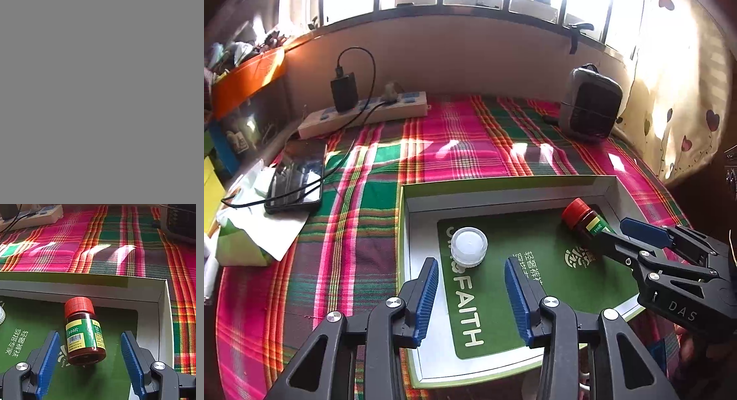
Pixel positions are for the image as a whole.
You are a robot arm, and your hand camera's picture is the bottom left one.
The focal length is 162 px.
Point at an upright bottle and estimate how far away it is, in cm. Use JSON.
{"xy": [84, 331], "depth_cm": 12.4}
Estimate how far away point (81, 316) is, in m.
0.14
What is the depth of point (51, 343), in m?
0.10
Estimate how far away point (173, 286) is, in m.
0.18
